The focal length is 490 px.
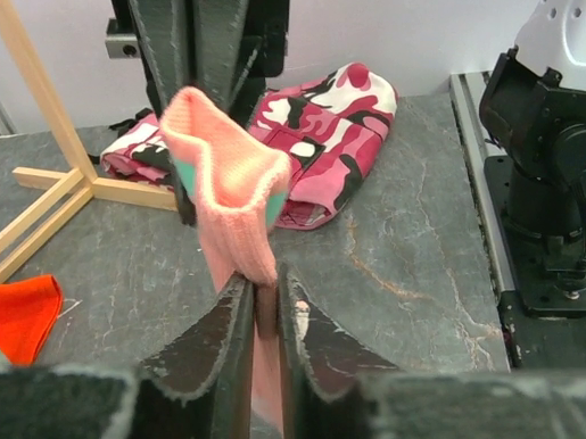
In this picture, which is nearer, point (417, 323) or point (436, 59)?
point (417, 323)

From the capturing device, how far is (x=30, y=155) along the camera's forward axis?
0.711m

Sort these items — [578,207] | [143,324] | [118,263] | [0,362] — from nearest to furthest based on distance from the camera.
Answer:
[0,362] → [578,207] → [143,324] → [118,263]

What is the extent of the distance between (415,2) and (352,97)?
0.491 ft

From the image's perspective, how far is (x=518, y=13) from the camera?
61.8cm

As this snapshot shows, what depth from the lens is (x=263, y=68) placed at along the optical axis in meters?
0.208

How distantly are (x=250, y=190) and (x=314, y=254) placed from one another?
1.082 ft

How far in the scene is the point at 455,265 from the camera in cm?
42.2

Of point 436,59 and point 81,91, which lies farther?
point 81,91

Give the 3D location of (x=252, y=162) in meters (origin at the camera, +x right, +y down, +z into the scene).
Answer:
(-0.012, -0.017, 0.146)

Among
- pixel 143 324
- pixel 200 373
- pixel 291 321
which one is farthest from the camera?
pixel 143 324

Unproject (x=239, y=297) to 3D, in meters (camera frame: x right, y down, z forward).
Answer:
(-0.012, 0.018, 0.113)

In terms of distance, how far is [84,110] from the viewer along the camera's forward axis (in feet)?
2.551

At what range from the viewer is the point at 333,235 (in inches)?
18.65

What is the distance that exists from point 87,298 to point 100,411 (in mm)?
472

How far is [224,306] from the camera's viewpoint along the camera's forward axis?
0.108 metres

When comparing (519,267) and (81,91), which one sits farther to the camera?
(81,91)

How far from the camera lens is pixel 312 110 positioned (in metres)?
0.591

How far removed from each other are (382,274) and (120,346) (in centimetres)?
23.2

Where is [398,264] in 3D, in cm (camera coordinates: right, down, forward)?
(9.1, 3.9, 43.3)

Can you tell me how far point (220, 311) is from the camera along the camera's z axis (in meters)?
0.105

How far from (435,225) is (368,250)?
0.068 meters

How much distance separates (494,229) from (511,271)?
2.00 inches
